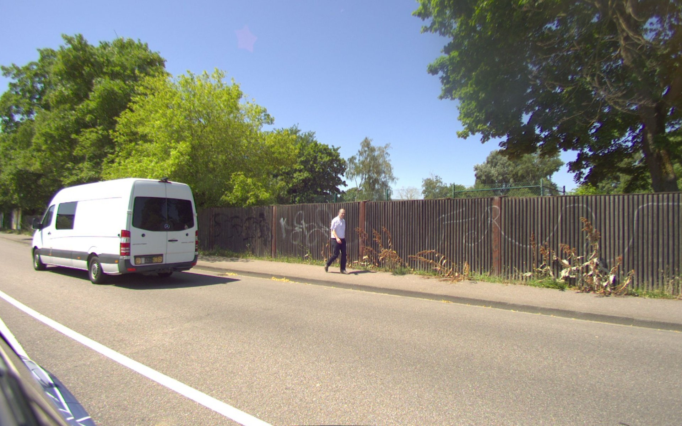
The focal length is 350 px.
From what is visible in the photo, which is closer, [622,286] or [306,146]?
[622,286]

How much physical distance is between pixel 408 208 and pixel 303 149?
57.5 m

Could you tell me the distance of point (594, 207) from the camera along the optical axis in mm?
7808

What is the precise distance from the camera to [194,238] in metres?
8.45

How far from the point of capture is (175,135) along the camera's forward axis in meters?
14.8

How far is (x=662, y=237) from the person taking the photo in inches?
282

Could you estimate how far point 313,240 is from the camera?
489 inches

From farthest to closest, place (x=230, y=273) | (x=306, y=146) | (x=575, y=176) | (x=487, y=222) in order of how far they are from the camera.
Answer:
(x=306, y=146), (x=575, y=176), (x=230, y=273), (x=487, y=222)

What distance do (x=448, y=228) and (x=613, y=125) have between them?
11.1 m

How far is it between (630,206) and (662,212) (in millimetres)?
512

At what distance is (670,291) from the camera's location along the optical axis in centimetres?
692

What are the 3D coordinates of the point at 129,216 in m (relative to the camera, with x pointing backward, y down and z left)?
(-8.00, 0.11, 4.65)

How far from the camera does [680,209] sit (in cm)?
702

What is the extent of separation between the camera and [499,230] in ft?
29.2

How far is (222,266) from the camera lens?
1190 cm

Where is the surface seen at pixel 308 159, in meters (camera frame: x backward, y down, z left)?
(-63.21, -8.99, 4.90)

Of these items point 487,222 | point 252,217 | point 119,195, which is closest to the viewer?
point 119,195

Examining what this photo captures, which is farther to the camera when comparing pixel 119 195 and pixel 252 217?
pixel 252 217

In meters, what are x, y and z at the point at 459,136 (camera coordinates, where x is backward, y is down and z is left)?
(-15.16, -3.13, -5.29)

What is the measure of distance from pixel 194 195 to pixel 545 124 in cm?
1346

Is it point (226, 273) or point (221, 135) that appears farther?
point (221, 135)

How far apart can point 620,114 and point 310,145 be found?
54796 mm

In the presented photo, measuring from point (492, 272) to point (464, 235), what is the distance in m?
1.15
